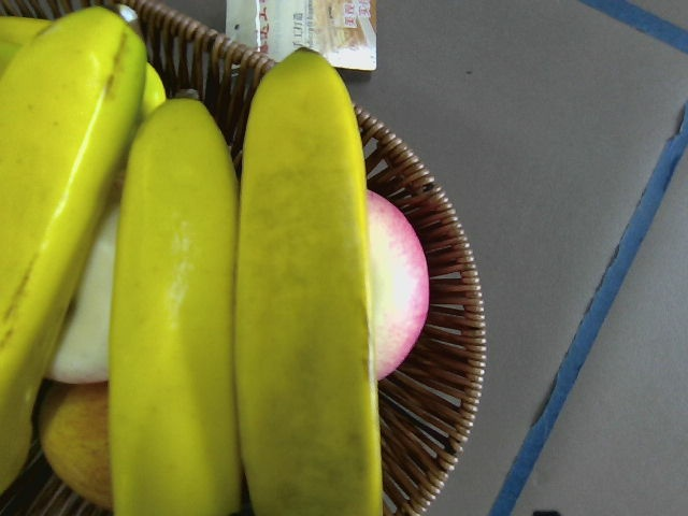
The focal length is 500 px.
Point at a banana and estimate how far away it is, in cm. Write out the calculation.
Position in the image: (306, 387)
Endpoints: (236, 288), (367, 281)
Apparent size = √((367 - 236)² + (288 - 281)²) = 131 px
Actual size ≈ 3.6 cm
Distance from the camera = focal length × actual size / apparent size = 500 × 3.6 / 131 = 13.7 cm
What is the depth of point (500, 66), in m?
0.245
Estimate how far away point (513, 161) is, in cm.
24.7
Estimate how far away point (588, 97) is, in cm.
24.6
